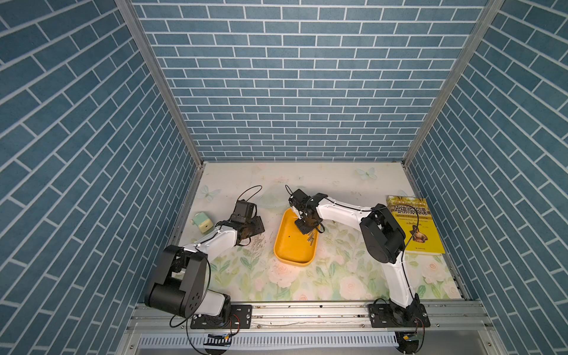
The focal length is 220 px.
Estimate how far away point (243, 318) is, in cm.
74.2
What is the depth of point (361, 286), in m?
0.821
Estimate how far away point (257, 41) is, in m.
0.799
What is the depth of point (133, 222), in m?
0.755
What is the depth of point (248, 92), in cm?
95.3
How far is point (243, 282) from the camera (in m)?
0.827
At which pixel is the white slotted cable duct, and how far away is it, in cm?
(145, 341), 70.9 cm
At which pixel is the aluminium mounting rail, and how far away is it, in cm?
(444, 315), 77.0 cm
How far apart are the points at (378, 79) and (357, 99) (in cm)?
11.7
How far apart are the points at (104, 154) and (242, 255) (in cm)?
57.5
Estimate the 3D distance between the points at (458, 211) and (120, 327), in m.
1.289
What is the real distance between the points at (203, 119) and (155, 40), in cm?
34.3
